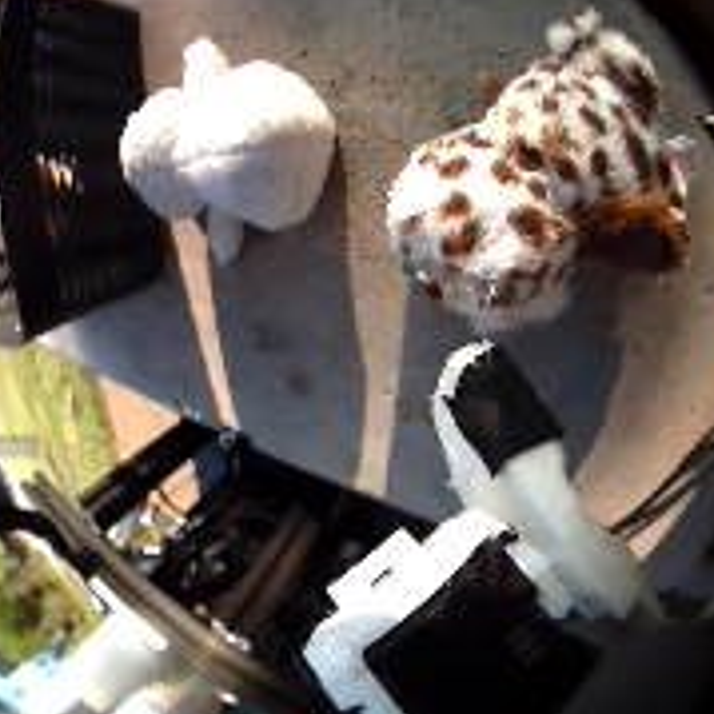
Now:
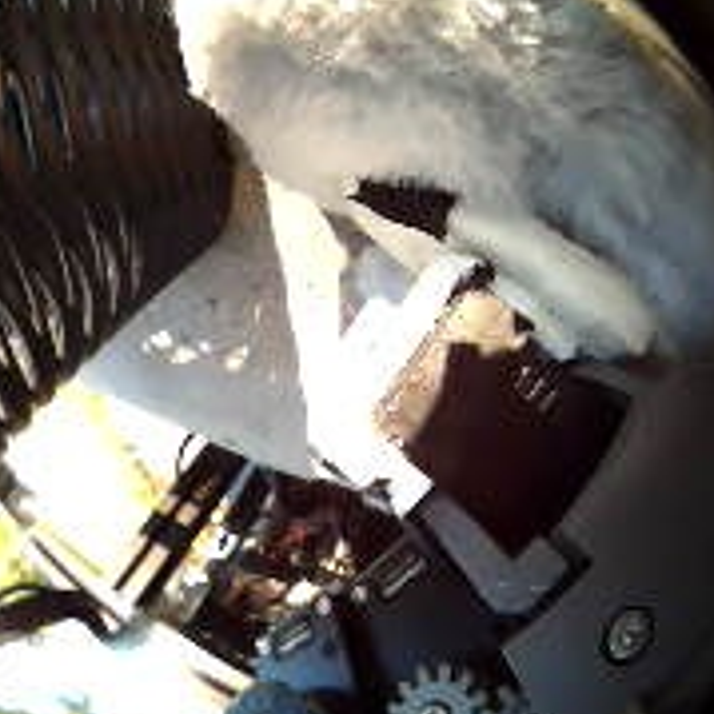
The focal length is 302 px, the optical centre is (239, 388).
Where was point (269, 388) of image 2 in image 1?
[189, 357]
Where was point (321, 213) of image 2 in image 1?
[196, 263]
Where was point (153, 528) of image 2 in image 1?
[118, 474]
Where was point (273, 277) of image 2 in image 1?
[183, 292]
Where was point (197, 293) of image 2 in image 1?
[155, 302]
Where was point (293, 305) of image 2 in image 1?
[192, 306]
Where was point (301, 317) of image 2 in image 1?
[196, 312]
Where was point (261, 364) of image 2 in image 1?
[184, 342]
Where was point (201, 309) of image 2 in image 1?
[157, 311]
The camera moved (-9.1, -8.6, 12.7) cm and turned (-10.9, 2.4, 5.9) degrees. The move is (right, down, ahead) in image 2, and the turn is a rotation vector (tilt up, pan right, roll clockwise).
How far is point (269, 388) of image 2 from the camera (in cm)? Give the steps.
Match in image 1: (189, 357)
Lens distortion: small
Corrected for the turn = (189, 357) rotated by (10.9, -2.4, -5.9) degrees = (168, 303)
Parallax in x = 168 - 269 = -101 px
Pixels from centre = 168 - 239 = -71 px
Depth = (focal length * move right - pixels from centre * move ahead) / parallax = (302 * (-9.1) - (-71) * 12.7) / (-101) = (-2748.2 - (-901.7)) / (-101) = -1846.5 / (-101) = 18.3 cm
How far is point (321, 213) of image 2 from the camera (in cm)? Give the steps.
Match in image 1: (196, 263)
Lens distortion: too large to triangulate
Estimated depth ~ 9.9 cm
